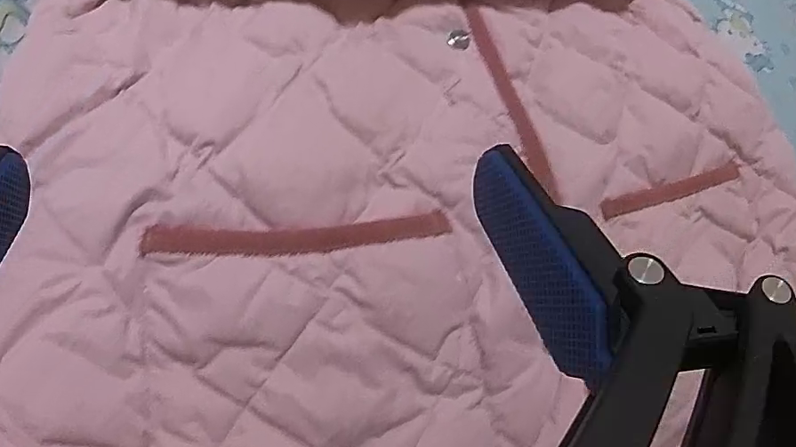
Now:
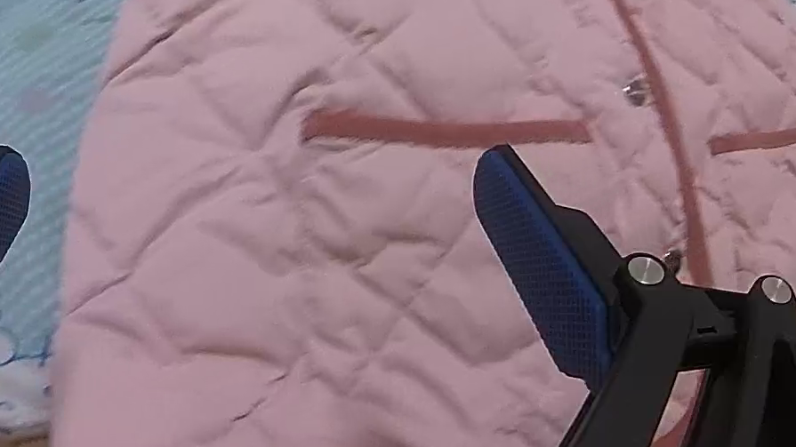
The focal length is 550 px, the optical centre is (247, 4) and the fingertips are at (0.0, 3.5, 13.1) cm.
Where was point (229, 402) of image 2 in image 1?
out of view
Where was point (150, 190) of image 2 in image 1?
[5, 305]
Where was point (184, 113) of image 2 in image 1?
[34, 233]
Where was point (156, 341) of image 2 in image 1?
[17, 433]
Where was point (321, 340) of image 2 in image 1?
[166, 433]
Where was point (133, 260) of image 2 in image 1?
out of view
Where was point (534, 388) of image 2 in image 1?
out of view
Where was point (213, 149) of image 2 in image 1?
[59, 267]
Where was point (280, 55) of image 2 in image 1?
[118, 175]
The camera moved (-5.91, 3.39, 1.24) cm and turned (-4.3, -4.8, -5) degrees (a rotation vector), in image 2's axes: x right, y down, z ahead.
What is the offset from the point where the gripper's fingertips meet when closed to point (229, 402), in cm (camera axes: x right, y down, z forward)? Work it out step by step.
Match in image 1: out of view, so can't triangulate
Depth ~ 14.5 cm
Right of the camera ~ -0.6 cm
Down from the camera ~ 13.0 cm
Offset = (right, down, depth) - fingertips = (-0.6, 13.0, 14.5) - (0.0, 3.5, 13.1) = (-0.6, 9.5, 1.4) cm
Is that point where the fingertips would close? no
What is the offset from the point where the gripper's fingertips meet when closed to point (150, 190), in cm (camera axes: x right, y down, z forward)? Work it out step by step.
Match in image 1: (5, 305)
Lens distortion: too large to triangulate
Depth ~ 19.4 cm
Right of the camera ~ -3.6 cm
Down from the camera ~ 6.9 cm
Offset = (right, down, depth) - fingertips = (-3.6, 6.9, 19.4) - (0.0, 3.5, 13.1) = (-3.6, 3.4, 6.3) cm
Is that point where the fingertips would close? no
